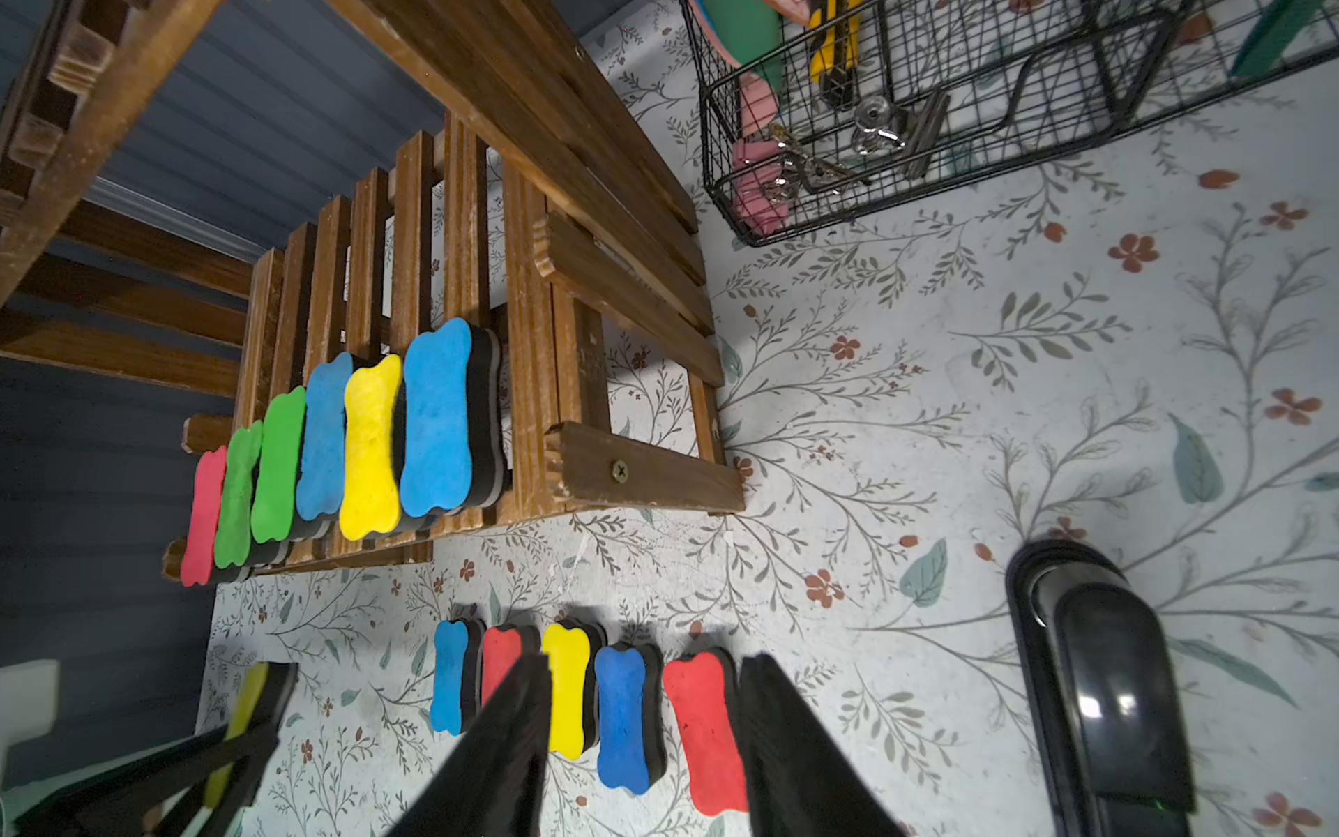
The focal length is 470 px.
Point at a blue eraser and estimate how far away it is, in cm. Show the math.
Position in the image: (630, 765)
Opposite edges: (599, 719), (657, 718)
Size in pixels = sqrt((657 - 599)^2 + (719 - 718)^2) = 58 px
Physical size: about 3.5 cm
Depth = focal length * physical size / size in pixels = 470 * 3.5 / 58 = 28.4 cm
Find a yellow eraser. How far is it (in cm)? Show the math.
Position in the image: (369, 513)
Opposite edges: (369, 534), (371, 367)
Size in pixels = sqrt((371 - 369)^2 + (534 - 367)^2) = 167 px
Physical size: about 6.8 cm
Depth = focal length * physical size / size in pixels = 470 * 6.8 / 167 = 19.1 cm
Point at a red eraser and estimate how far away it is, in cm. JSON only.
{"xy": [699, 678], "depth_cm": 26.3}
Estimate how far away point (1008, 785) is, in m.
0.208
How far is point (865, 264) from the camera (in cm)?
28.5
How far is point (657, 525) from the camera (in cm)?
31.9
